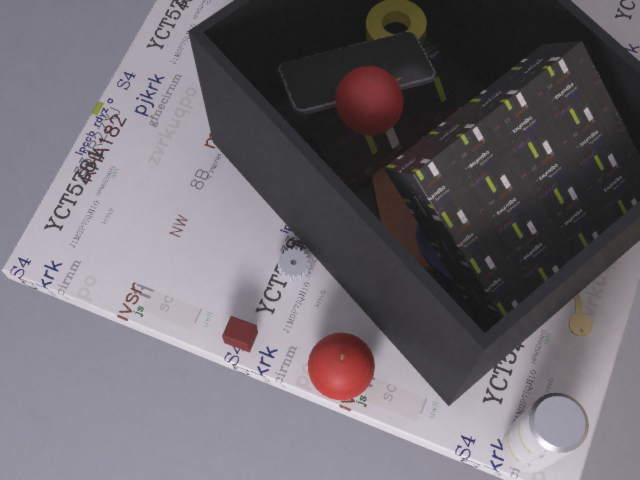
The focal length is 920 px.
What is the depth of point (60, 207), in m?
1.03
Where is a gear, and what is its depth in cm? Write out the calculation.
Pixel: (293, 264)
Edges: (294, 247), (294, 280)
Size in pixels = 280 − 247 = 33 px
True size ≈ 3.6 cm
Distance = focal length × true size ÷ size in pixels = 920 × 3.6 ÷ 33 = 100.4 cm
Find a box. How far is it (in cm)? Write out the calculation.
Pixel: (521, 177)
Edges: (435, 249), (615, 108)
Size in pixels = √((615 − 435)² + (249 − 108)²) = 229 px
True size ≈ 21.3 cm
Distance = focal length × true size ÷ size in pixels = 920 × 21.3 ÷ 229 = 85.6 cm
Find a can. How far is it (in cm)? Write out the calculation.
Pixel: (545, 433)
Edges: (528, 408), (560, 457)
Size in pixels = √((560 − 528)² + (457 − 408)²) = 59 px
True size ≈ 5.0 cm
Distance = focal length × true size ÷ size in pixels = 920 × 5.0 ÷ 59 = 78.0 cm
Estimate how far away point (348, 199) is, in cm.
79.5
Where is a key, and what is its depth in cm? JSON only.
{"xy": [580, 320], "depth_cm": 98.0}
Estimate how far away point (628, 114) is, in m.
0.90
